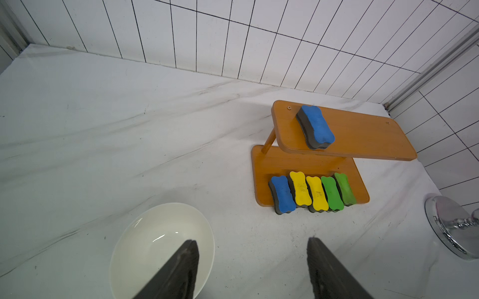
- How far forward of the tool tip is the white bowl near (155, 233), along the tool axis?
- 12.0 cm.
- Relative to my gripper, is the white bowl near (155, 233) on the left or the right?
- Left.
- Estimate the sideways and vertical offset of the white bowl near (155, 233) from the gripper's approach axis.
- Left: 14.8 cm, down: 14.4 cm.
